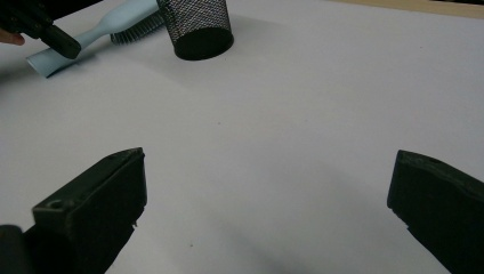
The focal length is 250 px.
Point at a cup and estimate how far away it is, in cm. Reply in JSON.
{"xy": [196, 26], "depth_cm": 29.3}
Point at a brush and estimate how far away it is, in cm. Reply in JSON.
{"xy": [99, 31], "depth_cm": 36.4}
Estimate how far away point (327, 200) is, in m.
0.163
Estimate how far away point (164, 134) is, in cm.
23.3
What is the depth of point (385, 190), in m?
0.161
